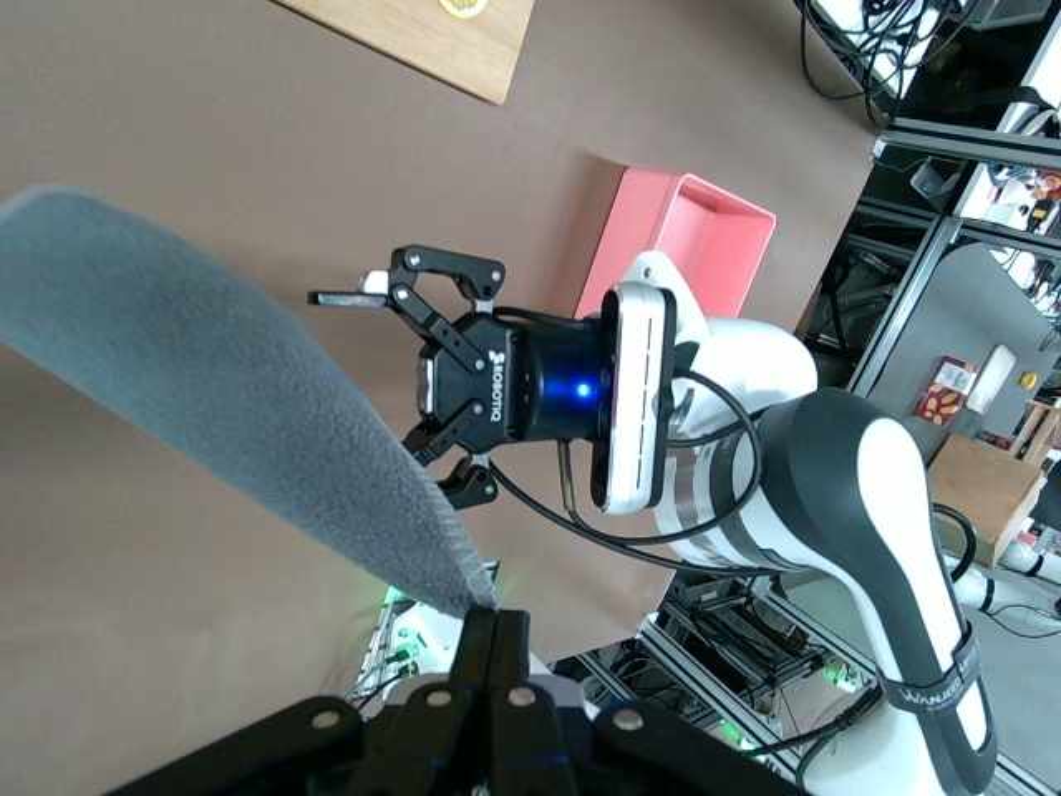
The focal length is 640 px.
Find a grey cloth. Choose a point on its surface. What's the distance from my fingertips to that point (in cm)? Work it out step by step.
Where the fingertips would meet: at (495, 648), depth ≈ 16.4 cm
Grey cloth: at (116, 305), depth ≈ 15.2 cm
Ahead = object depth − fingertip depth = 15.2 − 16.4 = -1.2 cm
Right of the fingertips ≈ -8.9 cm
Down from the fingertips ≈ -8.6 cm
Total distance = √(ahead² + right² + down²) = √((-1.2)² + (-8.9)² + (-8.6)²) = 12.4 cm
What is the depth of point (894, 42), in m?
1.133
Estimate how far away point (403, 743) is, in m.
0.100
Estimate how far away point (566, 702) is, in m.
0.131
